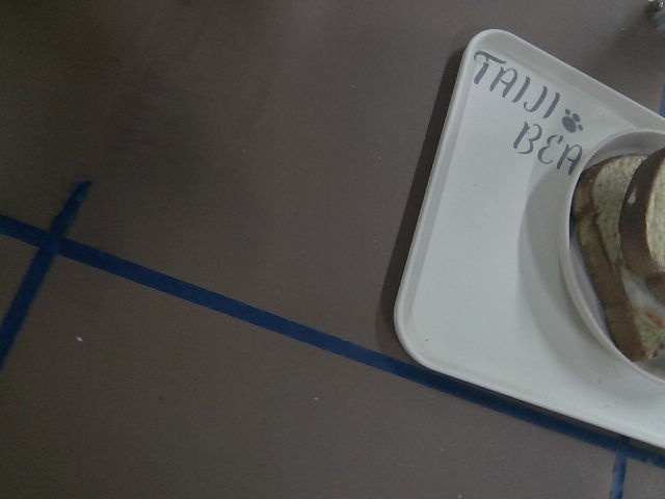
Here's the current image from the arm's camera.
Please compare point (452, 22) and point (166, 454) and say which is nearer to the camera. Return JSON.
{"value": "point (166, 454)"}

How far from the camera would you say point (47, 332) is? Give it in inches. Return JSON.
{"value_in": 10.0}

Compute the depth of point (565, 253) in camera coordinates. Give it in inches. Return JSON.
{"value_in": 14.1}

